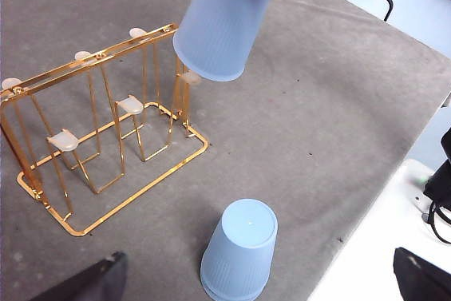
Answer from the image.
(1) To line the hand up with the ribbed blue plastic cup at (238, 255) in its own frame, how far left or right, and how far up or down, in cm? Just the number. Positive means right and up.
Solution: -2.4, -13.0
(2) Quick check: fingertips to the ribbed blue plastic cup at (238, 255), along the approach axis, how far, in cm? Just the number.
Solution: 19.9
